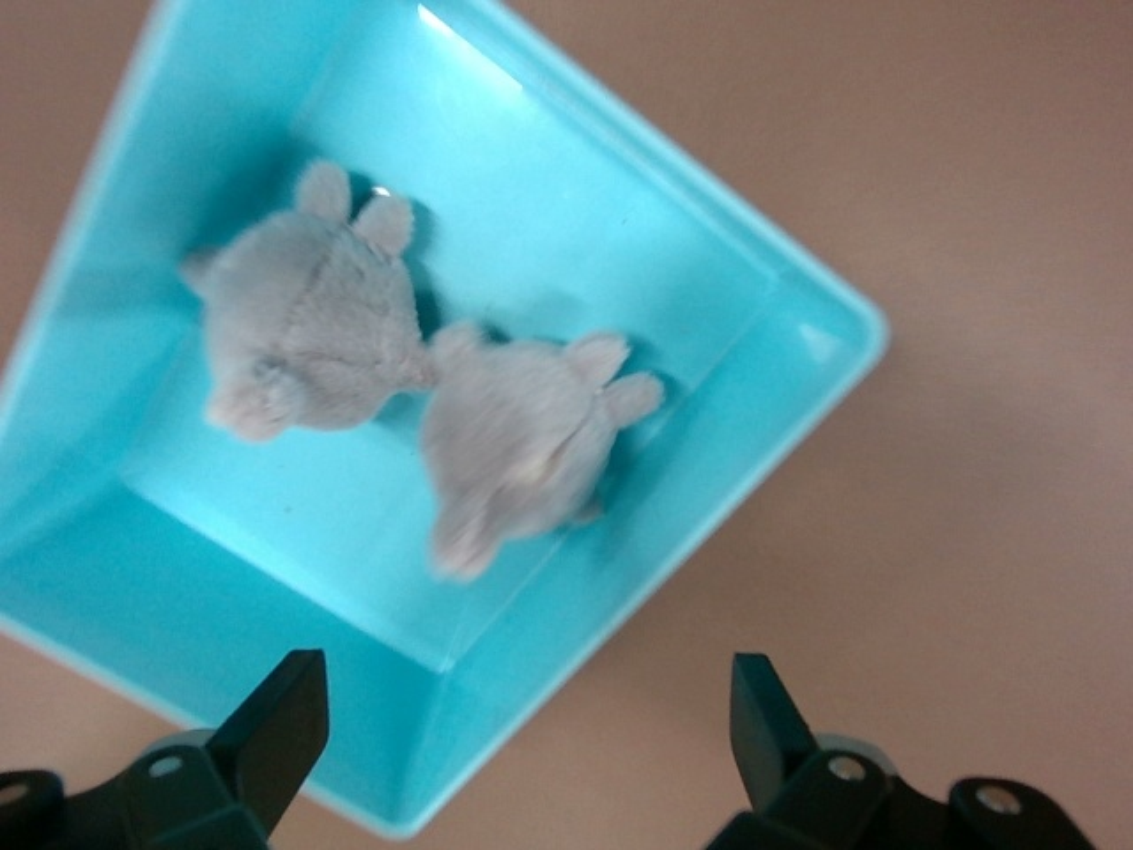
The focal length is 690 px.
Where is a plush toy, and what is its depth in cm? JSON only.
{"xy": [312, 335], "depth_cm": 27.0}
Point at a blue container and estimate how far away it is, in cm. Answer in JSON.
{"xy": [174, 553], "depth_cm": 36.6}
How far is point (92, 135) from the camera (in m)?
0.307
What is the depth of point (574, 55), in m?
0.284
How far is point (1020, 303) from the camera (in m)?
0.315
